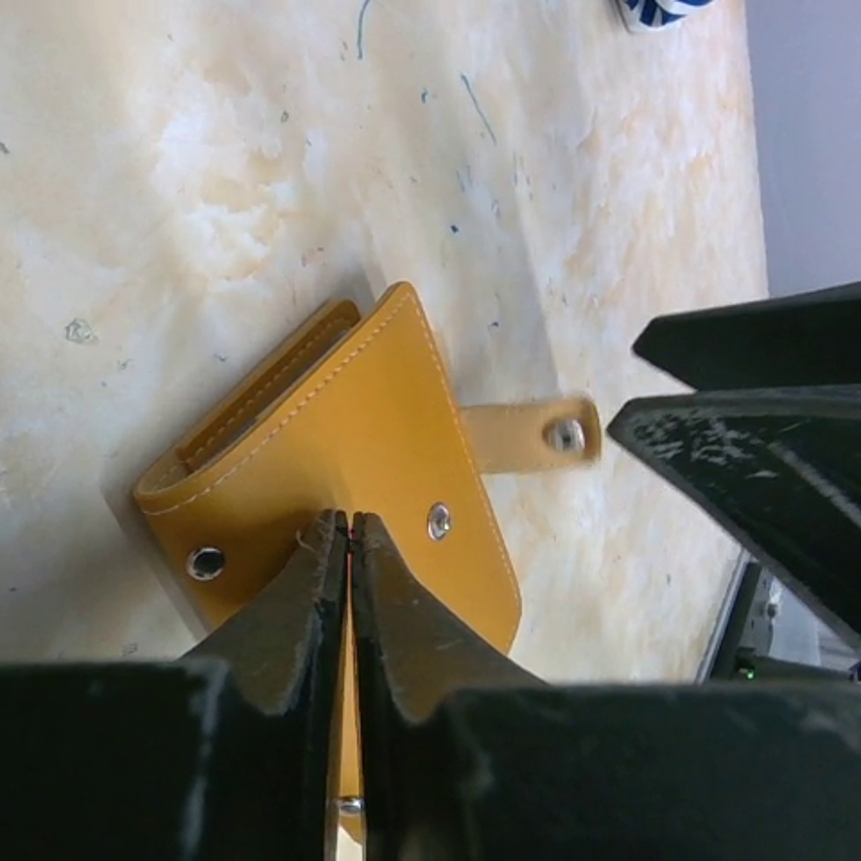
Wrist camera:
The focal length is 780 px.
Looking at the image, how far left or right of the fingertips is the tan-orange card holder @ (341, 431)? No need to be exact.
Left by 1 mm

What's the remaining forward stroke to the tan-orange card holder? No need to be exact.
18 mm

